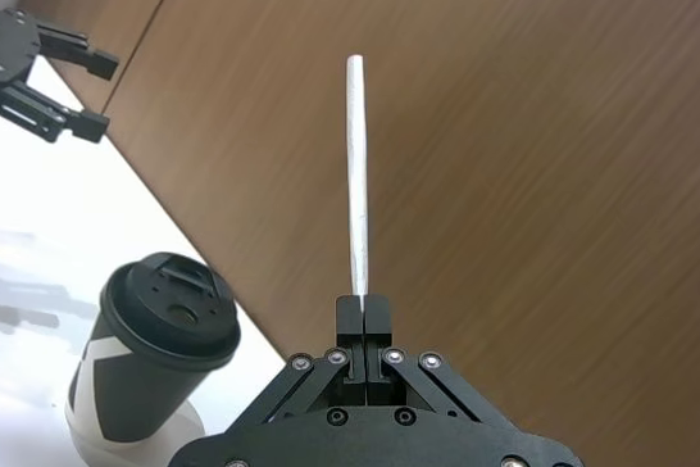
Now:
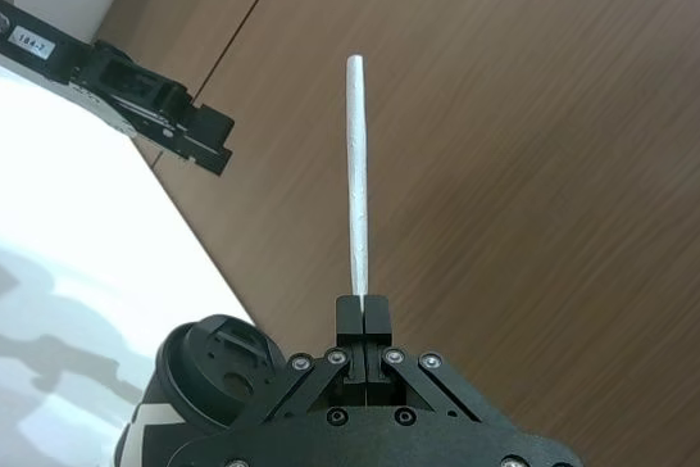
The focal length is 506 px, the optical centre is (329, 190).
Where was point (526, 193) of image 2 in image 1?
[462, 123]
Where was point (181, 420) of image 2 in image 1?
[128, 351]
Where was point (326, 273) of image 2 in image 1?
[276, 214]
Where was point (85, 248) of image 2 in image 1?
[28, 201]
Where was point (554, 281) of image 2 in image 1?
[489, 206]
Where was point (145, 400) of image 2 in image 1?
[93, 337]
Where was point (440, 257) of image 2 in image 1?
[384, 190]
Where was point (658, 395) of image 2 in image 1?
[580, 303]
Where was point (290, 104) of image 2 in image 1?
[232, 47]
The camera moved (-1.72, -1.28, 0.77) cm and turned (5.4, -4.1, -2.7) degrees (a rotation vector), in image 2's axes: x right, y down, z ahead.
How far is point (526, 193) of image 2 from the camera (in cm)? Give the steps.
Match in image 1: (462, 123)
Lens distortion: small
With the camera's turn undone = (462, 123) rotated by (-5.4, 4.1, 2.7) degrees = (502, 177)
Disparity in x = 502 − 526 = -24 px
Pixels from centre = 502 − 329 = 173 px
Depth = (focal length × move right − pixels from centre × move ahead) ÷ disparity = (506 × (-1.72) − 173 × 0.77) ÷ (-24) = (-870.32 − 133.21) ÷ (-24) = -1003.53 ÷ (-24) = 41.8 cm
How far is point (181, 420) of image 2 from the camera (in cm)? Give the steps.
Match in image 1: (128, 351)
Lens distortion: small
With the camera's turn undone = (128, 351) rotated by (-5.4, 4.1, 2.7) degrees = (154, 391)
Disparity in y = 391 − 420 = -29 px
Pixels from centre = 391 − 190 = 201 px
Depth = (focal length × move down − pixels from centre × move ahead) ÷ disparity = (506 × (-1.28) − 201 × 0.77) ÷ (-29) = (-647.68 − 154.77) ÷ (-29) = -802.45 ÷ (-29) = 27.7 cm
